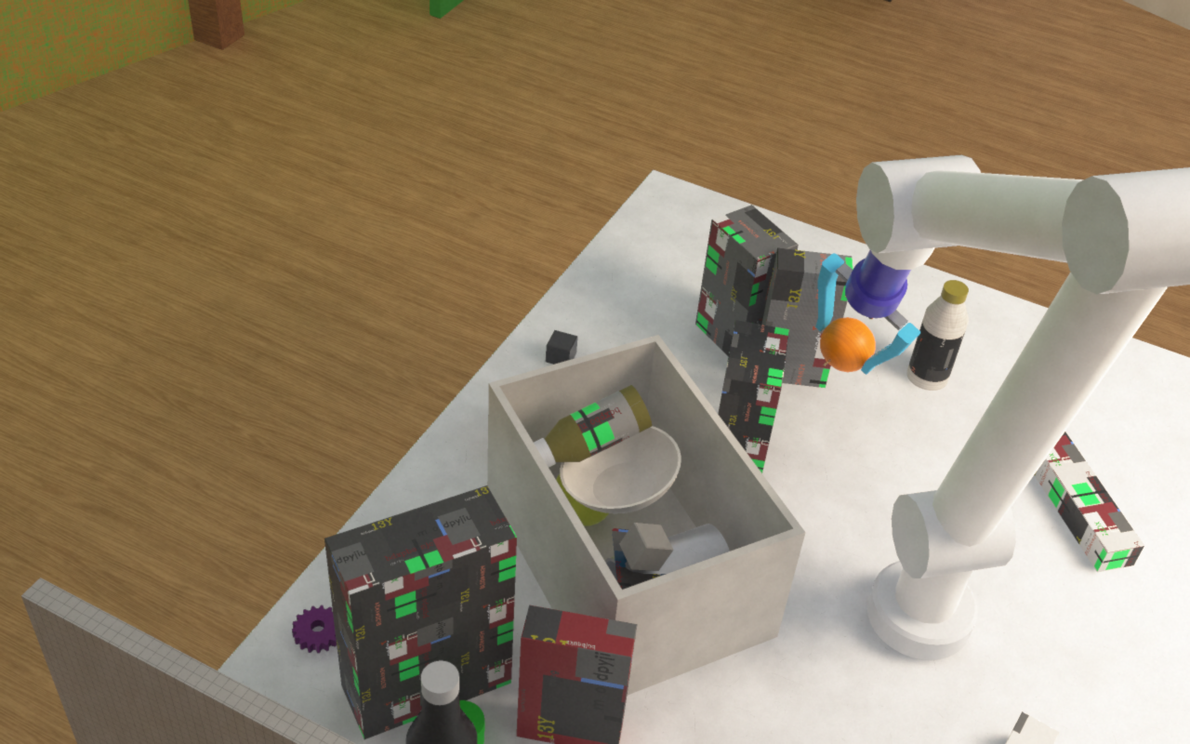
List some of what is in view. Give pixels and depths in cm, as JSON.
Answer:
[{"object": "block", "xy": [646, 547], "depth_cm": 128.6}, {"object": "bottle", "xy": [940, 338], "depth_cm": 162.0}]

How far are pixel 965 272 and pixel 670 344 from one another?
1.557 m

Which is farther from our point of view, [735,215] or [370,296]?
[370,296]

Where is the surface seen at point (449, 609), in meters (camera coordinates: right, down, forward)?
(-0.130, 0.212, 1.201)

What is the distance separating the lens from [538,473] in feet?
4.336

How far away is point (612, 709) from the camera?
1231mm

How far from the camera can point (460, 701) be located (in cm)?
127.6

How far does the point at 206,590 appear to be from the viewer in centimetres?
229.5

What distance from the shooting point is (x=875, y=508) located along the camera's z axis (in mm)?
1532

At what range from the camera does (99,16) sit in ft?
10.894

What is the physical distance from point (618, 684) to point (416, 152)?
2257 millimetres

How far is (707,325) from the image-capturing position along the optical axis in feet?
5.631

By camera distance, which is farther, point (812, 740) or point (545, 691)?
point (812, 740)

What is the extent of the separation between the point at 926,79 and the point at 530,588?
2.647 metres

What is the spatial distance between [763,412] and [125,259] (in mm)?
1896

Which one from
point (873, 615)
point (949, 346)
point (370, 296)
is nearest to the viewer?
point (873, 615)

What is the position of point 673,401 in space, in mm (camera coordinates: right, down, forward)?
(85, 32, 1456)

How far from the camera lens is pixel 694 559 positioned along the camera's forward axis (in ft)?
4.377
